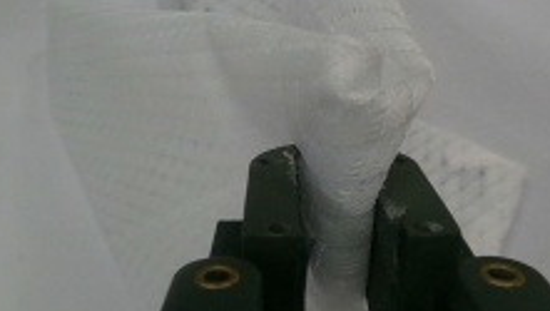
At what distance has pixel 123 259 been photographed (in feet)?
0.65

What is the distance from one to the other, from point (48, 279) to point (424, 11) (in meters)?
0.18

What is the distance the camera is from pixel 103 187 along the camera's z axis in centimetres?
21.4

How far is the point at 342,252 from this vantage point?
4.16 inches

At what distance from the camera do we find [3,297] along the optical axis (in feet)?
0.67

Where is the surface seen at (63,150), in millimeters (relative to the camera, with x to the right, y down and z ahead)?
(-89, -2, 232)

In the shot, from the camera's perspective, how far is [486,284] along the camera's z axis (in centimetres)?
7.1

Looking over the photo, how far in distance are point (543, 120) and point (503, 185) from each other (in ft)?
0.09

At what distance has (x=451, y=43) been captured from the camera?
0.21 metres

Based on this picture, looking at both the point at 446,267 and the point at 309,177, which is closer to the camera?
the point at 446,267

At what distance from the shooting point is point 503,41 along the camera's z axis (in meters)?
0.20

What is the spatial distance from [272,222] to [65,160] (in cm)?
17.0

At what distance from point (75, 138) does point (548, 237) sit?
0.18 meters

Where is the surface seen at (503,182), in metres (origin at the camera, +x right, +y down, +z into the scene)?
(0.075, 0.009, 0.173)

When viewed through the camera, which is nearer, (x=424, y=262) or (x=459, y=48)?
(x=424, y=262)

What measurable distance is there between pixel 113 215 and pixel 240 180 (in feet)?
0.18

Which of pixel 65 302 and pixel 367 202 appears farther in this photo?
pixel 65 302

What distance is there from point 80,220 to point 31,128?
0.06 m

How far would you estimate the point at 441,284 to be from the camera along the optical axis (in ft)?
0.26

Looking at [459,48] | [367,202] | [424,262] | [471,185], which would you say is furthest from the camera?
[459,48]

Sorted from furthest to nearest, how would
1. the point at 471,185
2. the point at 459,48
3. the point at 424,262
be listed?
the point at 459,48
the point at 471,185
the point at 424,262

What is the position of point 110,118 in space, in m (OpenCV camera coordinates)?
(-0.067, -0.015, 0.224)

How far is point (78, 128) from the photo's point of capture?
0.23m
